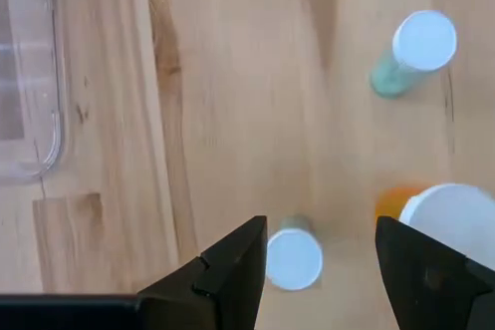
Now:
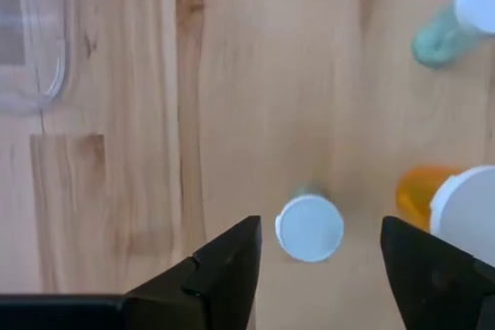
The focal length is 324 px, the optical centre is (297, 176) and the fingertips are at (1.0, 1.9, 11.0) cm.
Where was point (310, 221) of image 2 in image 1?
[293, 253]
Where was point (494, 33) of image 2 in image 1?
[431, 69]
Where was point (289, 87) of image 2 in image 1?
[264, 130]
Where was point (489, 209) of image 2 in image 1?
[448, 223]
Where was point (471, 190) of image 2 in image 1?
[431, 207]
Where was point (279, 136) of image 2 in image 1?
[260, 175]
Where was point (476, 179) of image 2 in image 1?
[434, 197]
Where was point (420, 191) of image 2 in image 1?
[392, 212]
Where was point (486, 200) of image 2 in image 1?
[444, 216]
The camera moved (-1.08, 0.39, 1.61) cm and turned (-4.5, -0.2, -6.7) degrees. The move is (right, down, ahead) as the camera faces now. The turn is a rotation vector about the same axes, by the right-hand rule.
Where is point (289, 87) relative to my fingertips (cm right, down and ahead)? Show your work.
Same point in image 1: (264, 130)
Lens distortion: small
With the camera's turn undone = (264, 130) rotated by (4.5, 0.2, 6.7) degrees = (272, 100)
Shift in x = 272 − 289 = -17 px
Pixels from centre = 272 − 297 = -25 px
Depth = (focal length × move right − pixels from centre × move ahead) / shift = (324 × (-1.08) − (-25) × 1.61) / (-17) = (-349.92 − (-40.25)) / (-17) = -309.67 / (-17) = 18.2 cm
Right of the camera = (x − centre x) × depth / focal length = (289 − 297) × 18.2 / 324 = -0.4 cm
Down from the camera = (y − centre y) × depth / focal length = (87 − 176) × 18.2 / 324 = -5.0 cm
Offset = (right, down, depth) − fingertips = (-0.4, -5.0, 18.2) − (1.0, 1.9, 11.0) = (-1.4, -6.9, 7.2) cm
If I closed now, would that point be between the fingertips? no
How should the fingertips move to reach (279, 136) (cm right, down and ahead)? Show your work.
Same point in image 1: (260, 175)
Lens distortion: small
With the camera's turn undone = (260, 175) rotated by (4.5, 0.2, 6.7) degrees = (263, 145)
Shift in x = 263 − 279 = -16 px
Pixels from centre = 263 − 297 = -34 px
Depth = (focal length × move right − pixels from centre × move ahead) / shift = (324 × (-1.08) − (-34) × 1.61) / (-16) = (-349.92 − (-54.74)) / (-16) = -295.18 / (-16) = 18.4 cm
Right of the camera = (x − centre x) × depth / focal length = (279 − 297) × 18.4 / 324 = -1.0 cm
Down from the camera = (y − centre y) × depth / focal length = (136 − 176) × 18.4 / 324 = -2.3 cm
Offset = (right, down, depth) − fingertips = (-1.0, -2.3, 18.4) − (1.0, 1.9, 11.0) = (-2.0, -4.2, 7.4) cm
If I closed now, would that point be between the fingertips? no
